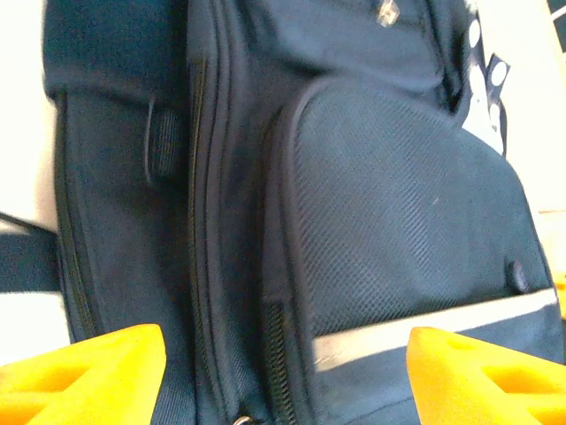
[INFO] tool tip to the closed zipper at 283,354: 3 cm
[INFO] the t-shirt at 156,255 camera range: no t-shirt in this image
